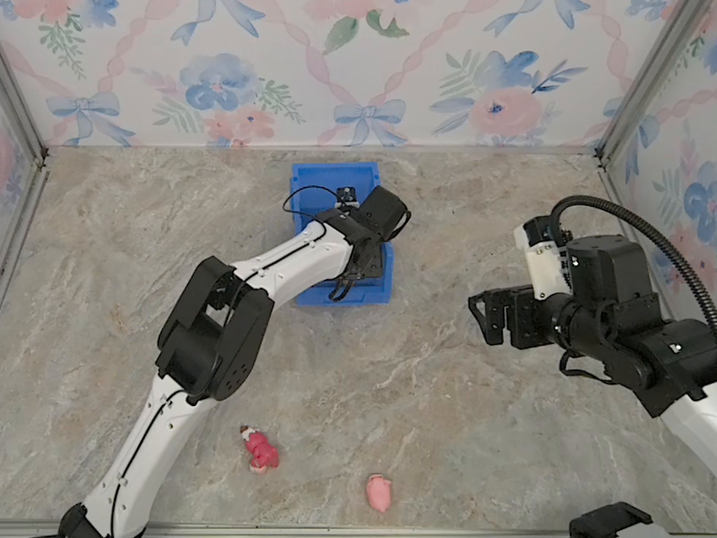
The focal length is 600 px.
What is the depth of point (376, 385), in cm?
91.6
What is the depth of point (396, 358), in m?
0.947
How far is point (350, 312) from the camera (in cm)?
99.7
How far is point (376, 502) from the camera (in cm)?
79.9
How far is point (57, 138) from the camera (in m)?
1.245
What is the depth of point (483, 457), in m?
0.851
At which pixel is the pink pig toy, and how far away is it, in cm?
(379, 488), 80.8 cm
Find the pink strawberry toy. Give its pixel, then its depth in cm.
(261, 455), 81.8 cm
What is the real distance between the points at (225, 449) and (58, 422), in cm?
25.2
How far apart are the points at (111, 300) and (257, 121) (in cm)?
45.4
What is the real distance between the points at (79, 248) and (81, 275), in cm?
6.1
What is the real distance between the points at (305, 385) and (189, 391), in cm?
33.9
